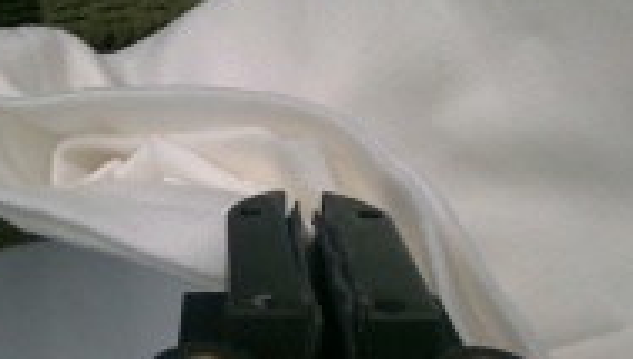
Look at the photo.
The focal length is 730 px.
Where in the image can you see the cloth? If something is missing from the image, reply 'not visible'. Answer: (560, 82)
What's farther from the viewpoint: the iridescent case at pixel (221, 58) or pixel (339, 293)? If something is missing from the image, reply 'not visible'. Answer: not visible
